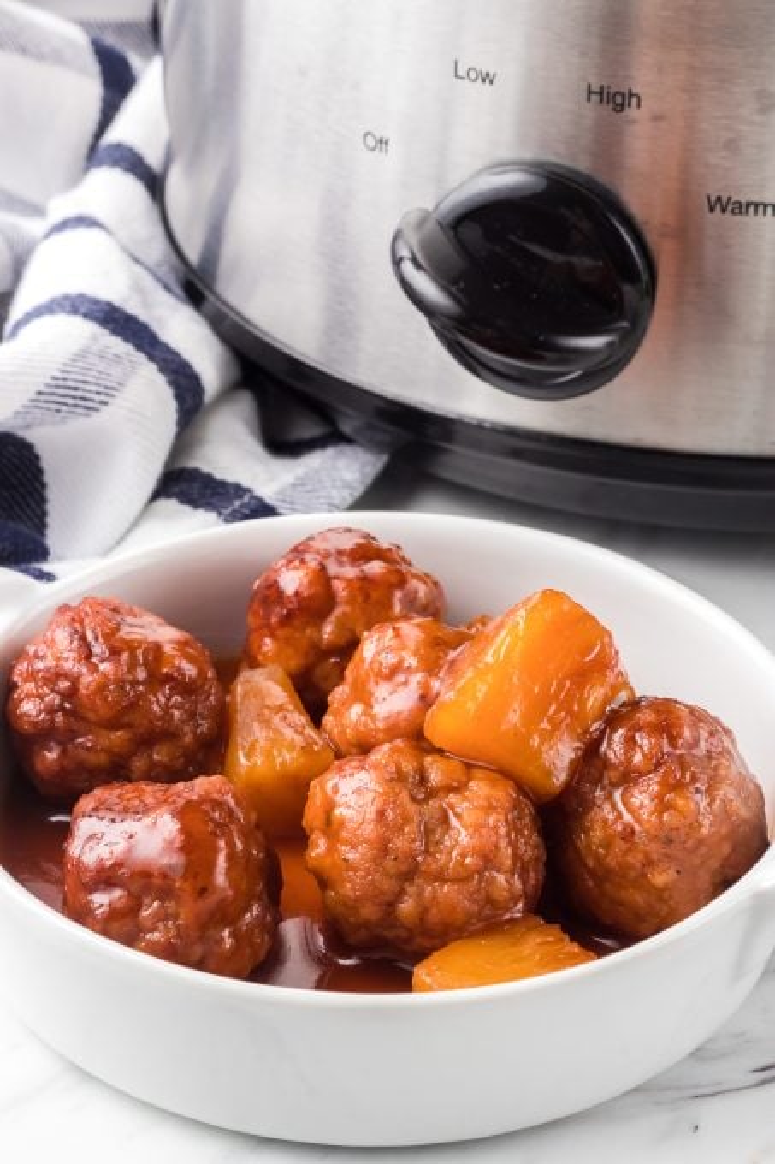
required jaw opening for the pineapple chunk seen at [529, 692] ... 0.8 inches
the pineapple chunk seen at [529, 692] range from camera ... 14.9 inches
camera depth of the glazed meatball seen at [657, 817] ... 14.6 inches
